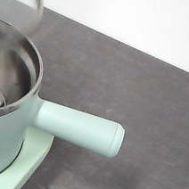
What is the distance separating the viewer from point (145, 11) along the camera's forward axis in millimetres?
699

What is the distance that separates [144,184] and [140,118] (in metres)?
0.121

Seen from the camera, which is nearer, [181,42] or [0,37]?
[0,37]

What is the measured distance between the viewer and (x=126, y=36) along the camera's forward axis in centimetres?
73.1

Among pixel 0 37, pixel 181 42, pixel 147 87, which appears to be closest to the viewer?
pixel 0 37

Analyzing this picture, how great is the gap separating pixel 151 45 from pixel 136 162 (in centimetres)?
27.9

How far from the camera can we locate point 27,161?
14.81 inches

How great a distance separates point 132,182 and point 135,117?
0.408 ft

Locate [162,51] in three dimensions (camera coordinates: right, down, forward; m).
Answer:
(0.114, -0.072, 0.720)

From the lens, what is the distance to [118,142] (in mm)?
344

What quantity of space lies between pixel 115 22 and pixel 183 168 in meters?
0.308

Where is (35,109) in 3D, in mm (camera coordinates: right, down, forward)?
(-50, 12, 338)

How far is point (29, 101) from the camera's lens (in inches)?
12.66

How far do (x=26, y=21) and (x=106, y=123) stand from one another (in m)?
0.395

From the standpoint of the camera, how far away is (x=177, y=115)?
0.610 metres

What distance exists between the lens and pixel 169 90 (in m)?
0.656

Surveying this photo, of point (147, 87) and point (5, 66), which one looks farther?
point (147, 87)

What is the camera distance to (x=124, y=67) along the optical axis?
67.1 centimetres

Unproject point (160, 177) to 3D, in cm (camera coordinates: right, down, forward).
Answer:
(7.9, 10.0, 49.7)

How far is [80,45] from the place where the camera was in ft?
2.243

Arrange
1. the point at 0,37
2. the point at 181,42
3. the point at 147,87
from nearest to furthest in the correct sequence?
the point at 0,37 < the point at 147,87 < the point at 181,42

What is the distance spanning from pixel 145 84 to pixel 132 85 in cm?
2.5
